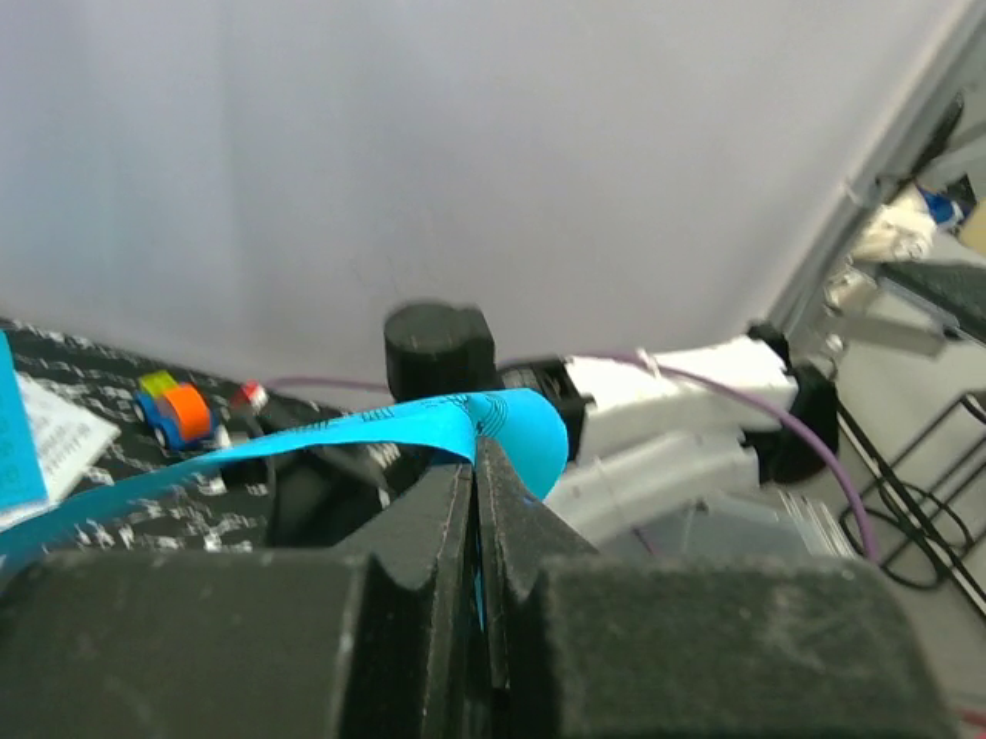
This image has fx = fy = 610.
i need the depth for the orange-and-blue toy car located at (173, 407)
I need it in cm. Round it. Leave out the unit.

66

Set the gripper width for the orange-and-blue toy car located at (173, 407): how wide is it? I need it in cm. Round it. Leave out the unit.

7

